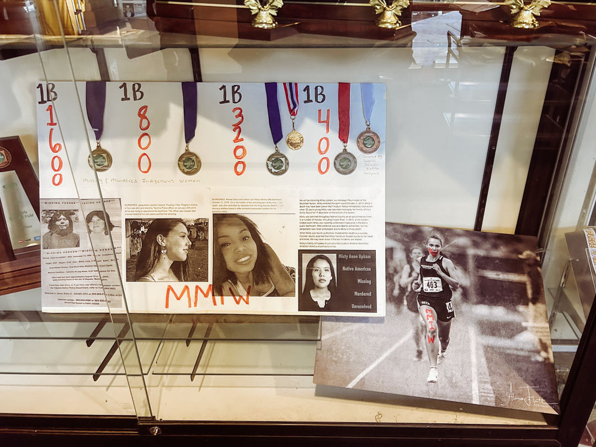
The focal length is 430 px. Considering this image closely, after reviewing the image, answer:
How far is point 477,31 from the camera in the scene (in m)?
0.80

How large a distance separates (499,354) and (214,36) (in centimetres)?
90

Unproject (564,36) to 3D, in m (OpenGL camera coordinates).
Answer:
(0.50, 0.35, -0.81)

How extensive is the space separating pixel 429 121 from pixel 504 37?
20 cm

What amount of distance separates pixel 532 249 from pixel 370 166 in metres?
0.44

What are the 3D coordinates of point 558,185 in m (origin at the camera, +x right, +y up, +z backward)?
(0.58, 0.09, -0.97)

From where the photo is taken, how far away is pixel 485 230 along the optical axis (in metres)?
1.02

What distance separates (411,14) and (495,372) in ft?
2.48

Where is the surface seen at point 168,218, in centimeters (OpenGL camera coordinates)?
(-27, 1, -91)

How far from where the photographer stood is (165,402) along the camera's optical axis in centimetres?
94

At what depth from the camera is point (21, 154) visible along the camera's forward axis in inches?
35.6

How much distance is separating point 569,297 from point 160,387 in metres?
0.92

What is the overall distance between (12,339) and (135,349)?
0.35 metres

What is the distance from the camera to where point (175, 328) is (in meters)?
0.97

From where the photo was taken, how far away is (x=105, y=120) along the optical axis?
2.90 ft

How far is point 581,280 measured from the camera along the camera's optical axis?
933 millimetres

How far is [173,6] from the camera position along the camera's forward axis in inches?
30.1

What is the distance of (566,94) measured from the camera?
2.94 feet
